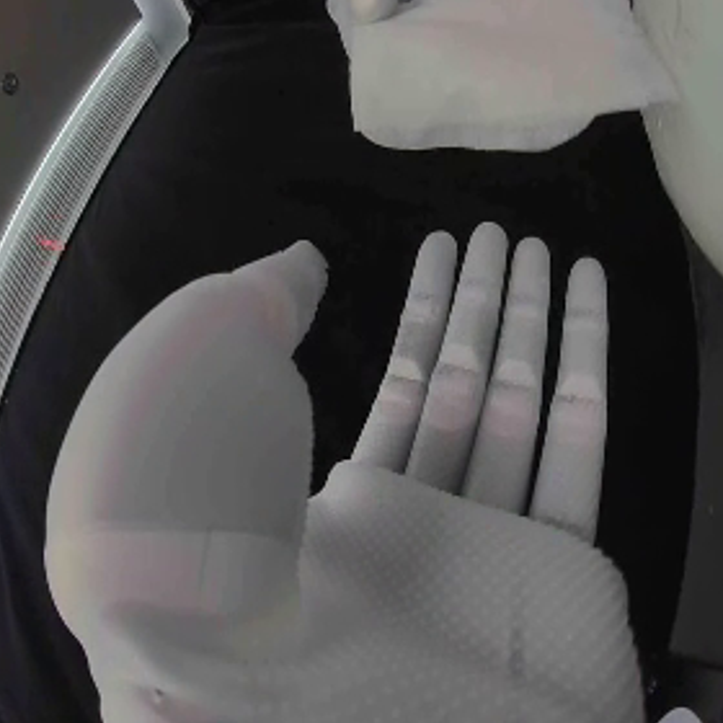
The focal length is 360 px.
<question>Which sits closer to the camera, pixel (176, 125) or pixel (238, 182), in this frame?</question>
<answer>pixel (238, 182)</answer>
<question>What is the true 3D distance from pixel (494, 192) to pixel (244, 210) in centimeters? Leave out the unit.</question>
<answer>54.7</answer>
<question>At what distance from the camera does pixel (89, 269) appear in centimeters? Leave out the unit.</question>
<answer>84.7</answer>
